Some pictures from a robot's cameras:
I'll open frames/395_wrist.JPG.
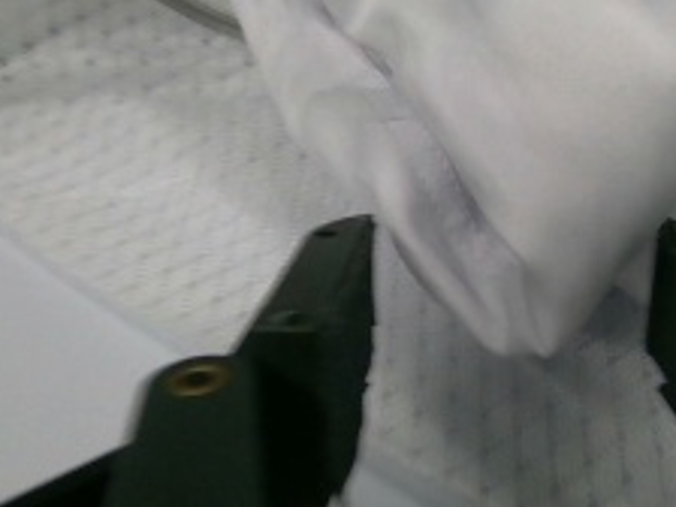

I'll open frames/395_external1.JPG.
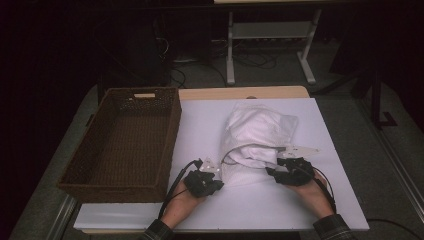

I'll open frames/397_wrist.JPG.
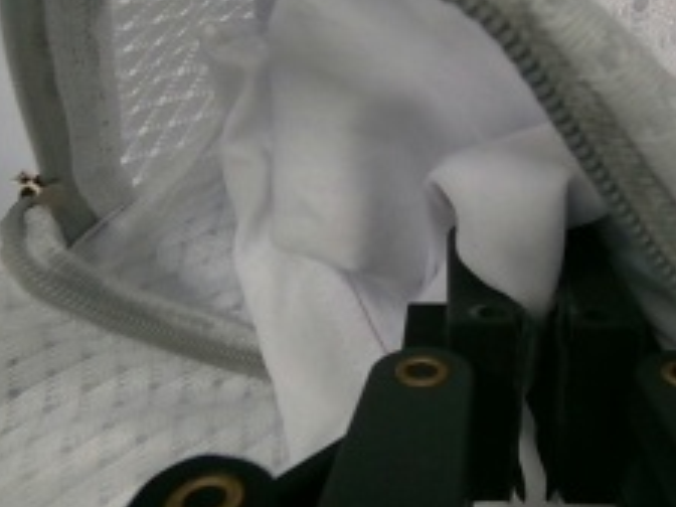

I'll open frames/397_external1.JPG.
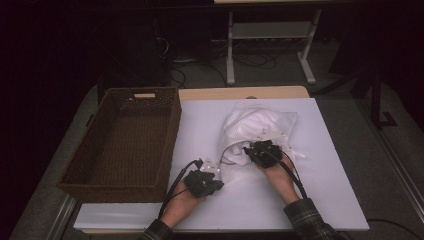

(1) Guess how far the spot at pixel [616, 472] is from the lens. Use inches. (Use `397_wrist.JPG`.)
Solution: About 2.9 in.
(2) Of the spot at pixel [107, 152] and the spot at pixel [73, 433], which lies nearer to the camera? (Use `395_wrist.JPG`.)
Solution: Should be the spot at pixel [73, 433].
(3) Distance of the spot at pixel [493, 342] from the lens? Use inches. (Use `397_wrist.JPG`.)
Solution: 3.0 in from the camera.
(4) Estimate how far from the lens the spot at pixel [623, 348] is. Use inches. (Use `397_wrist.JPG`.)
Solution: Depth: 2.7 in.
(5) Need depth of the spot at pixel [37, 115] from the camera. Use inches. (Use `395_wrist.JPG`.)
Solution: The spot at pixel [37, 115] sits about 7.0 in away.
